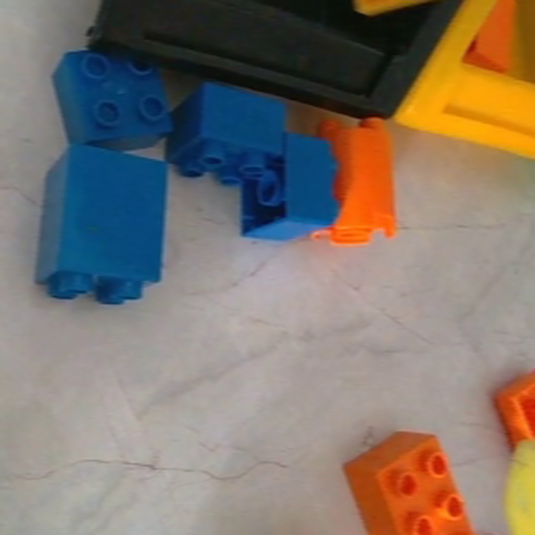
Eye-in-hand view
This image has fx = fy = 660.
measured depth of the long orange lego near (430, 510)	23.4 cm.
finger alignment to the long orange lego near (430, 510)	Right by 9.3 cm / down by 12.1 cm.
